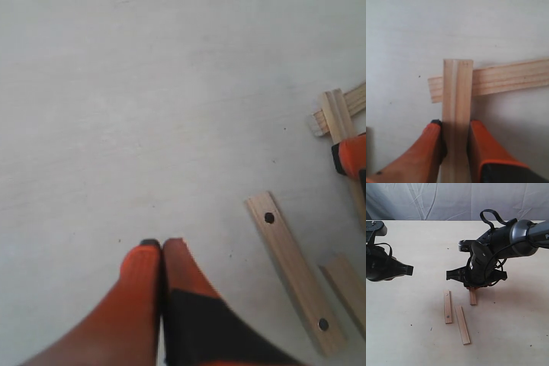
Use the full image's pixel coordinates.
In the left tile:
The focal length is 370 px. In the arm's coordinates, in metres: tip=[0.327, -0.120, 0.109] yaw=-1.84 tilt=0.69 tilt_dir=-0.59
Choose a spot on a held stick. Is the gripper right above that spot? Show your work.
Held stick: at (337, 114)
Spot straight below the gripper: (113, 271)
Gap right in the image ≈ 0.178 m
Gap up in the image ≈ 0.124 m
Image right, in the arm's axes = (cos(yaw), sin(yaw)) = (cos(-1.84), sin(-1.84)) = (-0.266, -0.964)
Image up, in the arm's axes = (-sin(yaw), cos(yaw)) = (0.964, -0.266)
Move = gap right × image right + gap up × image up = 0.178 × (-0.266, -0.964) + 0.124 × (0.964, -0.266) = (0.072, -0.205) m
Target = tip + move = (0.327, -0.120) + (0.072, -0.205) = (0.399, -0.325) m
Distance to move = √(0.072² + (-0.205)²) = 0.217 m
Lined up (within 0.02 m)? 0.217 ≥ 0.02, so no
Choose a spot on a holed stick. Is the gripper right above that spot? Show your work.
Holed stick: at (295, 271)
Spot straight below the gripper: (113, 271)
Gap right in the image ≈ 0.123 m
Gap up in the image ≈ 0.001 m
Image right, in the arm's axes = (cos(yaw), sin(yaw)) = (cos(-1.84), sin(-1.84)) = (-0.266, -0.964)
Image up, in the arm's axes = (-sin(yaw), cos(yaw)) = (0.964, -0.266)
Move = gap right × image right + gap up × image up = 0.123 × (-0.266, -0.964) + 0.001 × (0.964, -0.266) = (-0.032, -0.119) m
Target = tip + move = (0.327, -0.120) + (-0.032, -0.119) = (0.295, -0.239) m
Distance to move = √((-0.032)² + (-0.119)²) = 0.123 m
Lined up (within 0.02 m)? 0.123 ≥ 0.02, so no
